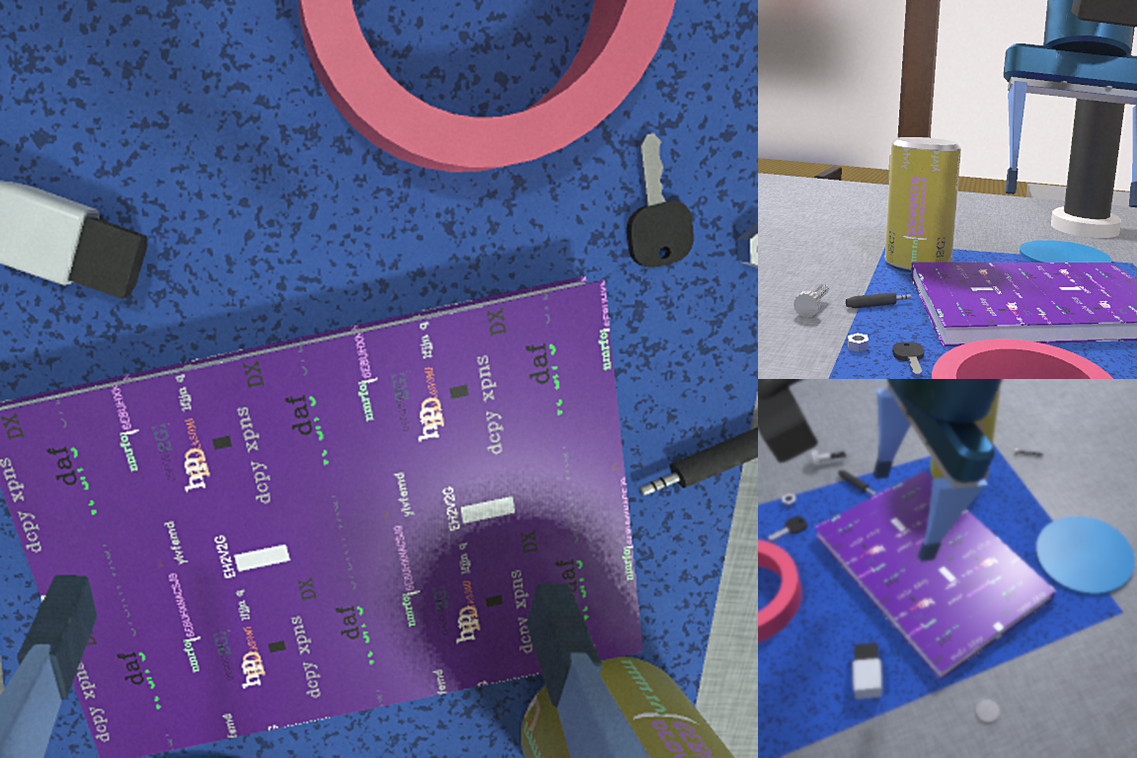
<question>Range to the plug at (x=59, y=241)?</question>
<answer>185mm</answer>
<question>Would you say point (x=523, y=687) lies more than 400mm from where the camera is? Return a boolean.</question>
<answer>false</answer>
<question>Range to the book at (x=329, y=515)?</question>
<answer>220mm</answer>
<question>From the camera, how far is the key at (x=658, y=215)?</question>
<answer>219mm</answer>
